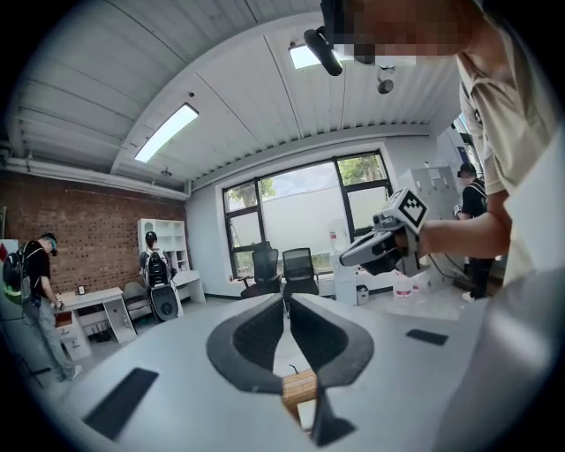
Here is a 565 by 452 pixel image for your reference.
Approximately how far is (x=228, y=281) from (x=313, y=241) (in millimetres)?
2072

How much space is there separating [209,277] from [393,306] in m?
3.649

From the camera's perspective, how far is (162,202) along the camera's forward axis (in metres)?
2.511

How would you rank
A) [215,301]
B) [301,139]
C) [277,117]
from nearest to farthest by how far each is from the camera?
1. [277,117]
2. [301,139]
3. [215,301]

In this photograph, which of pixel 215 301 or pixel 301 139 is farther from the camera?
pixel 215 301

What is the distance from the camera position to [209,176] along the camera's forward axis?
9.112ft

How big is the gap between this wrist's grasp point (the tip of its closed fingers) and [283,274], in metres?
2.222

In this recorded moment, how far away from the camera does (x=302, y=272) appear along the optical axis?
2.129 m

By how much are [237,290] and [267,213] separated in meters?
1.818

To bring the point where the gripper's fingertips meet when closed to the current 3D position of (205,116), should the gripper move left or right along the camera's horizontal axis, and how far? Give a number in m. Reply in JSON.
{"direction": "left", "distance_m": 1.067}

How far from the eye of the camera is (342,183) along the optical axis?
7.812 feet

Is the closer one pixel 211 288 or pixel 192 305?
pixel 192 305

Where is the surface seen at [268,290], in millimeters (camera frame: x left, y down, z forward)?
(232, 948, 1891)

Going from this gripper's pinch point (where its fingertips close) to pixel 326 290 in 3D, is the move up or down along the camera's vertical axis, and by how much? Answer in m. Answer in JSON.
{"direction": "down", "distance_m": 1.074}

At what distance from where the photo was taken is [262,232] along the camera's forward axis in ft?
9.264

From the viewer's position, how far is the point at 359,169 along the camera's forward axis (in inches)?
92.68

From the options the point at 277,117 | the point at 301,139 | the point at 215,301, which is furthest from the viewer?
the point at 215,301

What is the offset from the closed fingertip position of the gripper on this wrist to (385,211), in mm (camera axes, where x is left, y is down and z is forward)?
(-188, -84, 111)

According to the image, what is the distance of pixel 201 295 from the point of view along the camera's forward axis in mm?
2574

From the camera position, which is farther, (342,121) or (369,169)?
(369,169)

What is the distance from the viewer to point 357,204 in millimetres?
2360

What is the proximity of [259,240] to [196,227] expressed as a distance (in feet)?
5.644

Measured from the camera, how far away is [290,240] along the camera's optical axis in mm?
2696

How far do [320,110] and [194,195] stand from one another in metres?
3.383

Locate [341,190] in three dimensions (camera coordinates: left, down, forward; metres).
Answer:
(-1.091, -0.712, 2.387)

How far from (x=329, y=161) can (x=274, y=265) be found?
2278 mm

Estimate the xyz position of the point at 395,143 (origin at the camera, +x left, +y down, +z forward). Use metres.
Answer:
(-2.129, -1.616, 1.860)
